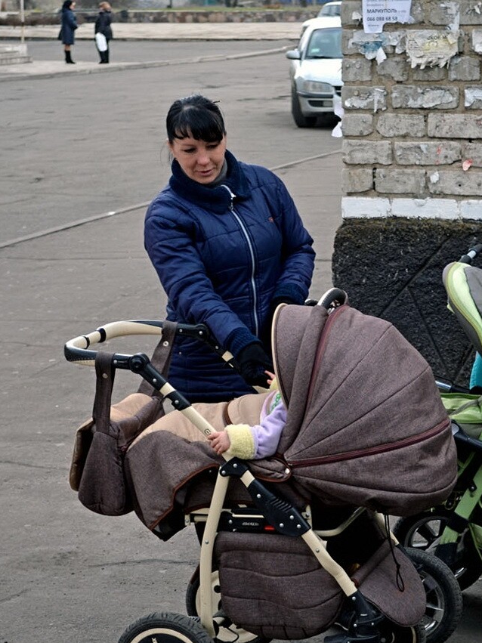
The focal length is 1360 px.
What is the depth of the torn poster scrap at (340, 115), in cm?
687.9
